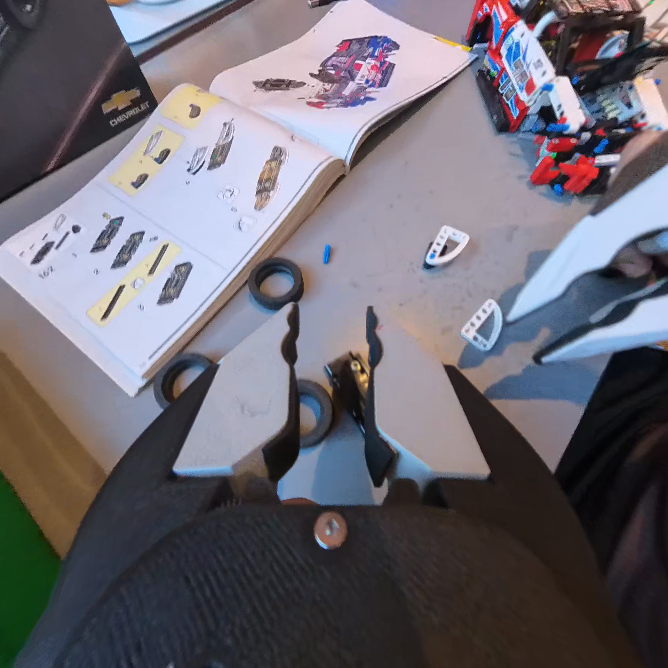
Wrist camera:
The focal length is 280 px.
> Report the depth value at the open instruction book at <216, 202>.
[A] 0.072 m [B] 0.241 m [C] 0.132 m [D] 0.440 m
B
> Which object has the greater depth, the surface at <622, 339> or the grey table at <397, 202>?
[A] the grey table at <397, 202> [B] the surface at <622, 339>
A
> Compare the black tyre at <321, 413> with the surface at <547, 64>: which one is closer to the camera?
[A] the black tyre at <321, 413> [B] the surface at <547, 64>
A
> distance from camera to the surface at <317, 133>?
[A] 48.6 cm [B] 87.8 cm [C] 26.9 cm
C
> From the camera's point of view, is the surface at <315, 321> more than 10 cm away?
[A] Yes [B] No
A
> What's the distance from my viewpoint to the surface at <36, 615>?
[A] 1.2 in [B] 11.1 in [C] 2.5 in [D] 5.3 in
D
